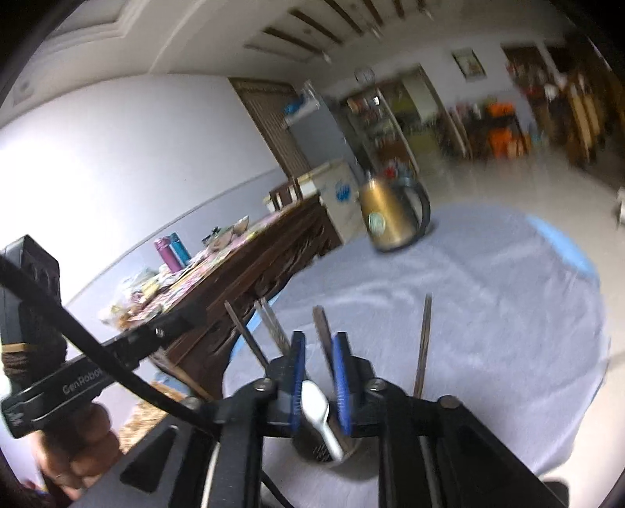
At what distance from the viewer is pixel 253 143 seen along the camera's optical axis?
2.274 m

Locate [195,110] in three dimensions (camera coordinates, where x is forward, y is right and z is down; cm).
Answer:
(168.8, -117.1, -159.8)

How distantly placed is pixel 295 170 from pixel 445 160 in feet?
10.236

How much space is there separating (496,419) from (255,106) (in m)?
3.308

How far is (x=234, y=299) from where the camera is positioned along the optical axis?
0.702 m

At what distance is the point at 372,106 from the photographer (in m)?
3.642

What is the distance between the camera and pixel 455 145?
11.366ft

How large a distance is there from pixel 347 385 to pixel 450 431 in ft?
0.136

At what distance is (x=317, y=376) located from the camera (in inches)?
16.00

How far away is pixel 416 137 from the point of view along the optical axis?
3867mm

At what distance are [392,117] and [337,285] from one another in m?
4.454

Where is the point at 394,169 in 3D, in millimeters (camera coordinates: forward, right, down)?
(3822, 1383, -1880)

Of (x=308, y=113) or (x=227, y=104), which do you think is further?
(x=308, y=113)

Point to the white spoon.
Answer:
(315, 406)

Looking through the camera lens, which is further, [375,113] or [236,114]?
[375,113]

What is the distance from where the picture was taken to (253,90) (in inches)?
94.50

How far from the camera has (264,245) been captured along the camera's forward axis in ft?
2.740

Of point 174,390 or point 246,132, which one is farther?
point 246,132
